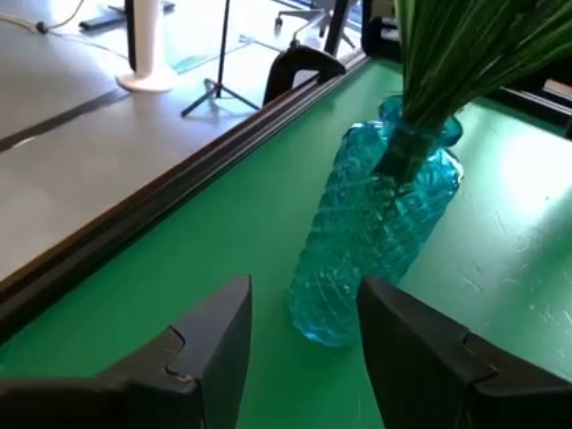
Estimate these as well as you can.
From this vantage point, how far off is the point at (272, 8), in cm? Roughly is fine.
The camera is 350 cm from the point at (272, 8).
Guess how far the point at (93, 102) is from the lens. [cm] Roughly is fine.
Roughly 222 cm.
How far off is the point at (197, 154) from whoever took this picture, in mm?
I'd say 334 mm.
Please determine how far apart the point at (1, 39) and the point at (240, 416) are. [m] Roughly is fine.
It's about 3.16 m.
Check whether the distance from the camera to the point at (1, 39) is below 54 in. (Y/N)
N.
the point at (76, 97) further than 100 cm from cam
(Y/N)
Y.
